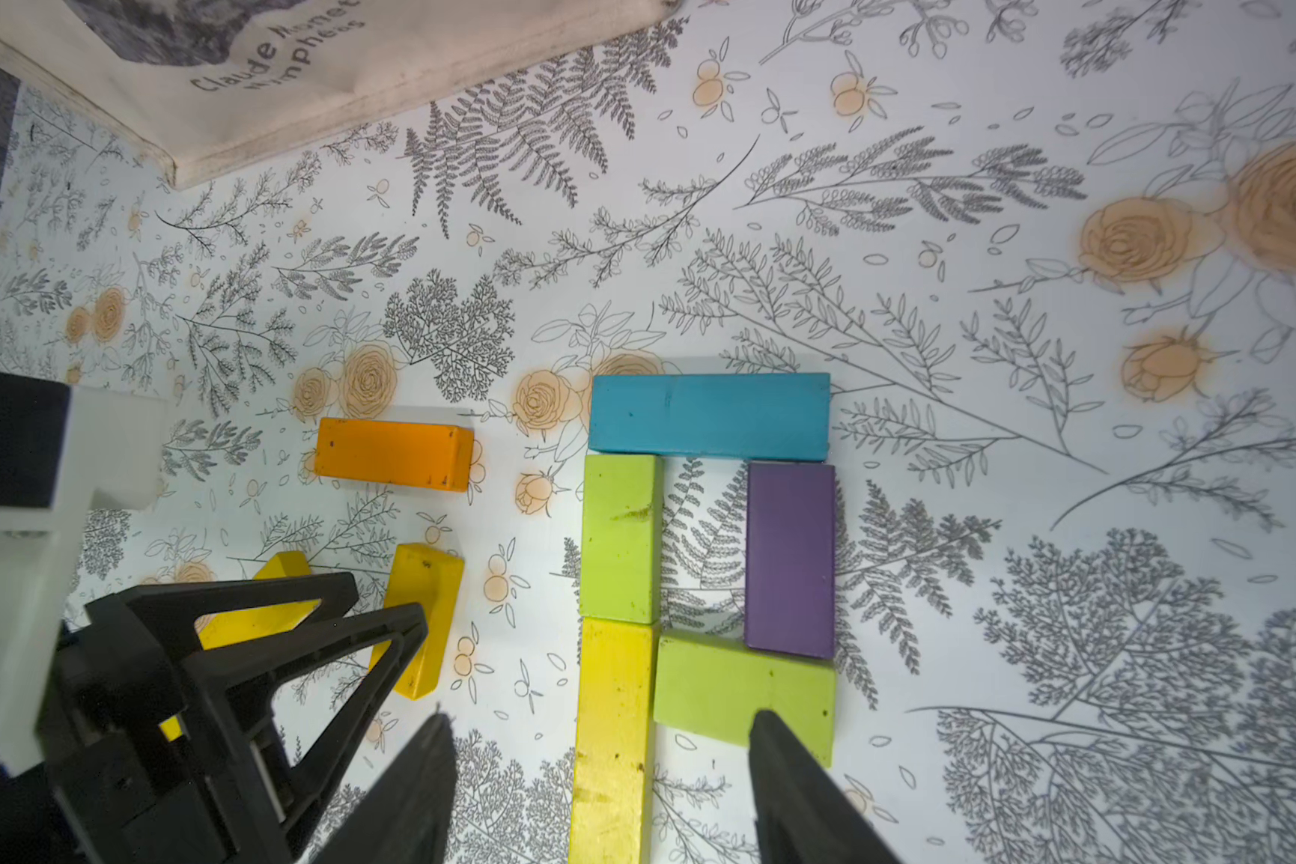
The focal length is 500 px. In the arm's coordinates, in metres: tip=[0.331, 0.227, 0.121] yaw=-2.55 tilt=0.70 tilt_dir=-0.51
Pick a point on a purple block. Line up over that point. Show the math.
Purple block: at (790, 491)
Where the gripper would land: (691, 643)
Offset right in the picture ≈ 0.035 m
Offset up in the picture ≈ 0.050 m
Picture right, in the arm's axes = (cos(yaw), sin(yaw)) = (cos(-2.55), sin(-2.55)) = (-0.830, -0.558)
Picture up, in the arm's axes = (-sin(yaw), cos(yaw)) = (0.558, -0.830)
Move = offset right × picture right + offset up × picture up = 0.035 × (-0.830, -0.558) + 0.050 × (0.558, -0.830) = (-0.001, -0.061) m
Target = tip + move = (0.331, 0.227) + (-0.001, -0.061) = (0.330, 0.166) m
Distance to move = √((-0.001)² + (-0.061)²) = 0.061 m
Lined up already (within 0.02 m)? 0.061 ≥ 0.02, so no
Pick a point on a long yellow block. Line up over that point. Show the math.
Long yellow block: at (620, 647)
Where the gripper would land: (691, 643)
Offset right in the picture ≈ -0.027 m
Offset up in the picture ≈ -0.003 m
Picture right, in the arm's axes = (cos(yaw), sin(yaw)) = (cos(-2.55), sin(-2.55)) = (-0.830, -0.558)
Picture up, in the arm's axes = (-sin(yaw), cos(yaw)) = (0.558, -0.830)
Move = offset right × picture right + offset up × picture up = -0.027 × (-0.830, -0.558) + (-0.003) × (0.558, -0.830) = (0.021, 0.018) m
Target = tip + move = (0.331, 0.227) + (0.021, 0.018) = (0.352, 0.245) m
Distance to move = √(0.021² + 0.018²) = 0.028 m
Lined up already (within 0.02 m)? 0.028 ≥ 0.02, so no
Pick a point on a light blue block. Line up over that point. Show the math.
Light blue block: at (740, 416)
Where the gripper would land: (691, 643)
Offset right in the picture ≈ 0.020 m
Offset up in the picture ≈ 0.076 m
Picture right, in the arm's axes = (cos(yaw), sin(yaw)) = (cos(-2.55), sin(-2.55)) = (-0.830, -0.558)
Picture up, in the arm's axes = (-sin(yaw), cos(yaw)) = (0.558, -0.830)
Move = offset right × picture right + offset up × picture up = 0.020 × (-0.830, -0.558) + 0.076 × (0.558, -0.830) = (0.026, -0.074) m
Target = tip + move = (0.331, 0.227) + (0.026, -0.074) = (0.357, 0.153) m
Distance to move = √(0.026² + (-0.074)²) = 0.078 m
Lined up already (within 0.02 m)? 0.078 ≥ 0.02, so no
